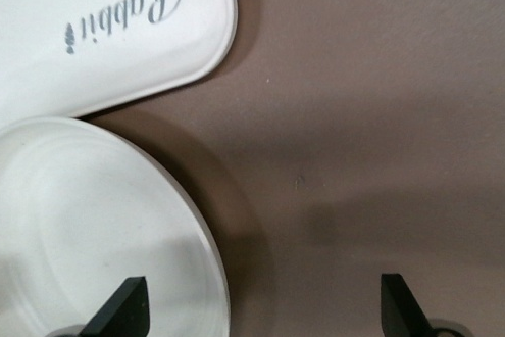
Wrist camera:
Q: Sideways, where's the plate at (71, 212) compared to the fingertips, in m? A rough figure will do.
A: left by 0.13 m
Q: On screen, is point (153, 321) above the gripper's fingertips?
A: no
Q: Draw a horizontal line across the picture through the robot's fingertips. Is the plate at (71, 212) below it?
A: no
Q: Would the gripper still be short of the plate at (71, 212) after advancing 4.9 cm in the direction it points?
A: yes
